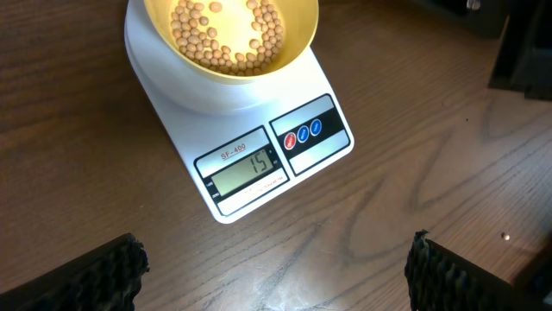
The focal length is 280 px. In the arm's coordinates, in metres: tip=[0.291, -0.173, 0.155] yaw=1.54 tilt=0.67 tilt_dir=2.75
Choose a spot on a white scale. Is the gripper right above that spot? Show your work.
White scale: at (260, 133)
Going straight down, the gripper lands at: (230, 223)
Offset right in the image ≈ 0.023 m
Offset up in the image ≈ 0.077 m
Image right, in the arm's axes = (cos(yaw), sin(yaw)) = (cos(1.54), sin(1.54)) = (0.031, 1.000)
Image up, in the arm's axes = (-sin(yaw), cos(yaw)) = (-1.000, 0.031)
Move = offset right × image right + offset up × image up = 0.023 × (0.031, 1.000) + 0.077 × (-1.000, 0.031) = (-0.076, 0.025) m
Goal = tip + move = (0.291, -0.173) + (-0.076, 0.025) = (0.215, -0.148) m
Length of the move = √((-0.076)² + 0.025²) = 0.080 m
Lined up (within 0.02 m)? 0.080 ≥ 0.02, so no
